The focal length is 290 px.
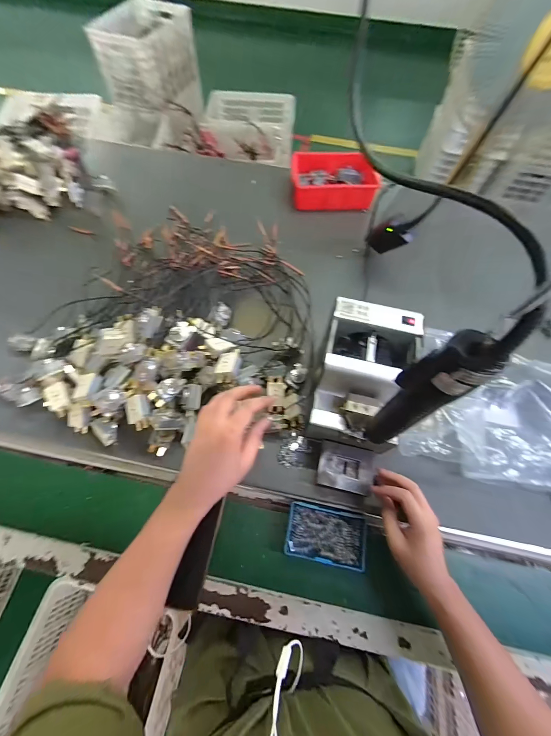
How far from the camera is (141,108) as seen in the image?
158.9 centimetres

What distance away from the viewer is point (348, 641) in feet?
1.276

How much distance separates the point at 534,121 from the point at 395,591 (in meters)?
2.013

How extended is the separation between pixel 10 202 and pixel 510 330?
38.14 inches

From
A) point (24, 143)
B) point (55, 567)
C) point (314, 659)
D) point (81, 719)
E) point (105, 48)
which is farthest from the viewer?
point (105, 48)

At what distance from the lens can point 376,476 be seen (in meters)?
0.422

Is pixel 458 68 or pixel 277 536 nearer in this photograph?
pixel 277 536

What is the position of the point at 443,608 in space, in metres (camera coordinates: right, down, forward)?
(0.203, 0.291, 0.346)

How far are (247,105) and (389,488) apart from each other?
2183 mm

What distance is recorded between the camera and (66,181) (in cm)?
66.5

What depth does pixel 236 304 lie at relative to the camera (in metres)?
0.572

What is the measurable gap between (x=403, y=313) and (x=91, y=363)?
47.5 cm

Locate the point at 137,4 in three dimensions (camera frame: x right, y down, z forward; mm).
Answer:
(-761, -1992, 1582)

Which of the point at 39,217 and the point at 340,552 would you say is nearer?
the point at 340,552

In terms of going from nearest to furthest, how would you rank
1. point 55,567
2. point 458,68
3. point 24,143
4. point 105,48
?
1. point 55,567
2. point 24,143
3. point 458,68
4. point 105,48

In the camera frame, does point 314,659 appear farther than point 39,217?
No

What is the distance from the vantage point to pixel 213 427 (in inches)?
13.19

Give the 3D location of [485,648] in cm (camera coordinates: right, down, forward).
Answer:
(23.7, 31.8, 32.4)

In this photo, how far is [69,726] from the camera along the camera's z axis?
22.7cm

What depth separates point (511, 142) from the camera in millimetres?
1307

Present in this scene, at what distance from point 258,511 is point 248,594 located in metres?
0.105

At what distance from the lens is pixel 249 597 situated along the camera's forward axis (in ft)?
1.327

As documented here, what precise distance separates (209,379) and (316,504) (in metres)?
0.251
